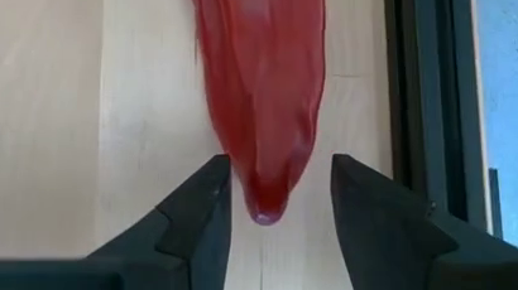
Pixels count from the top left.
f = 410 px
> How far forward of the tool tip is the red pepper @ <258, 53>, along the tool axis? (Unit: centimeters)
2.0
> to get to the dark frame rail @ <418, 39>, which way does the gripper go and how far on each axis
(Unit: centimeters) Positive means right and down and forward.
+5.1, -3.1, +4.1
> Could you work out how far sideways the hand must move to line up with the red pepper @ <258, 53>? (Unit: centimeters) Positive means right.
-0.4
